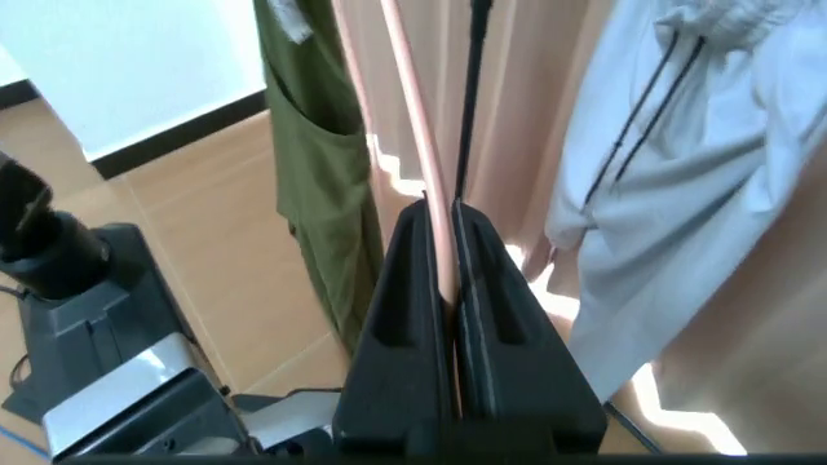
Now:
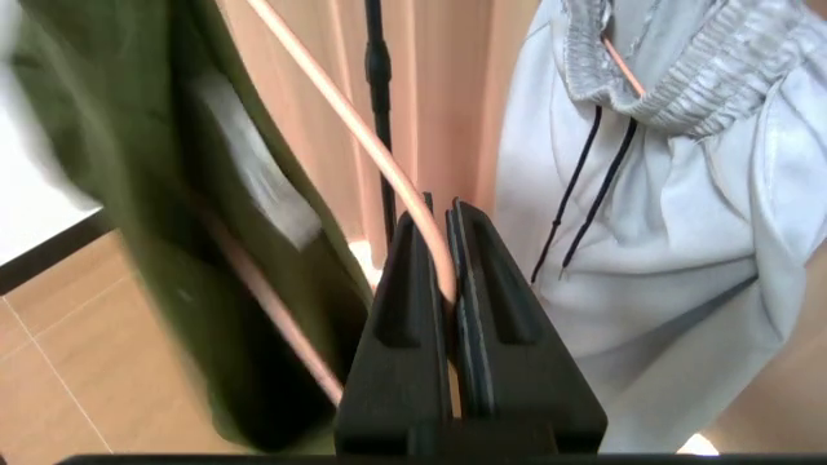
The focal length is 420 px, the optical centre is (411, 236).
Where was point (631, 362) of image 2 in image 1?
[657, 269]
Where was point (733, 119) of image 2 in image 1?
[777, 25]
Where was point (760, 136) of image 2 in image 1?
[790, 34]
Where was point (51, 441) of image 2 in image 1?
hidden
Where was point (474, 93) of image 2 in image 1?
[567, 38]
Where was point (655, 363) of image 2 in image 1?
[675, 257]
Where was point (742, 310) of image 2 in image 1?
[748, 187]
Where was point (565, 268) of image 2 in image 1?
[616, 185]
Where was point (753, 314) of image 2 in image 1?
[755, 189]
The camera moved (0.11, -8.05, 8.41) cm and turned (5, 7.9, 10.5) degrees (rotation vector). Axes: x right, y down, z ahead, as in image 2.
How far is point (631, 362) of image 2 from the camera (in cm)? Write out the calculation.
In image 1: (657, 269)
Lens distortion: small
With the camera's turn undone = (657, 269) rotated by (-5, -7.9, -10.5) degrees = (591, 265)
Disparity in y = 265 - 362 = -97 px
Pixels from centre = 265 - 236 = 29 px
Depth = (focal length * move down - pixels from centre * move ahead) / disparity = (420 * (-8.05) - 29 * 8.41) / (-97) = (-3381 - 243.89) / (-97) = -3624.89 / (-97) = 37.4 cm
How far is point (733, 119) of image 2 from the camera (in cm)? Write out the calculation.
In image 1: (777, 25)
Lens distortion: small
With the camera's turn undone = (777, 25) rotated by (-5, -7.9, -10.5) degrees = (640, 37)
Disparity in x = 640 - 733 = -93 px
Pixels from centre = 640 - 411 = 229 px
Depth = (focal length * move right - pixels from centre * move ahead) / disparity = (420 * 0.11 - 229 * 8.41) / (-93) = (46.2 - 1925.89) / (-93) = -1879.69 / (-93) = 20.2 cm
